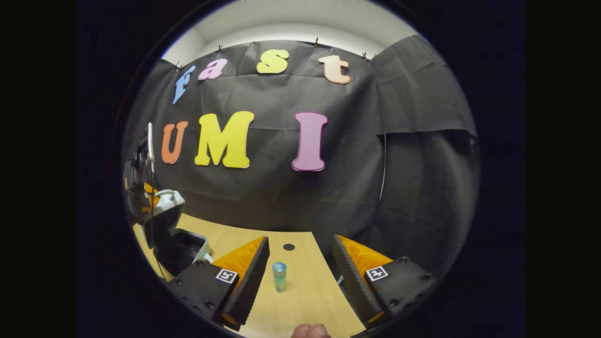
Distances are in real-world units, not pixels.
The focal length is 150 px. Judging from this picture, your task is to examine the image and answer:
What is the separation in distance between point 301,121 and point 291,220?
606 millimetres

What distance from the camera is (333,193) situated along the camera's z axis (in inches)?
32.94

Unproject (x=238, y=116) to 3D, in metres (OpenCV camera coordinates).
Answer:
(-0.308, -0.395, 0.696)

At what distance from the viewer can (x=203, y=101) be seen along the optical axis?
2.123 ft

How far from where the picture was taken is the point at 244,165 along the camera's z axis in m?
0.755

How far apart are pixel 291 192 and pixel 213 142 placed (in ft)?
1.718

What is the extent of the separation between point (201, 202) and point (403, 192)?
3.783ft

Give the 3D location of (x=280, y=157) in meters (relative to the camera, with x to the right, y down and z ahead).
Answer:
(-0.085, -0.143, 0.752)

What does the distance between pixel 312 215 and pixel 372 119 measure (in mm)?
749

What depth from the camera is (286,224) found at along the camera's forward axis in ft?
2.758

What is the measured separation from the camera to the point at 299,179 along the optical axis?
79.2 cm

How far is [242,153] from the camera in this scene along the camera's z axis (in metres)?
0.742

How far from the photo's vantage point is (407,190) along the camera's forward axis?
2.259 ft

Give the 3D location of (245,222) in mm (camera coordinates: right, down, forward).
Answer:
(-296, 255, 819)

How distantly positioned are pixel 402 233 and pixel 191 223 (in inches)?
49.45

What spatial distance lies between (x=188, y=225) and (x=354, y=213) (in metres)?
1.021

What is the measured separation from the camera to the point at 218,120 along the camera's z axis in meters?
0.696

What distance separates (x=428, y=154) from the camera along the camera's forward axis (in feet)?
1.815
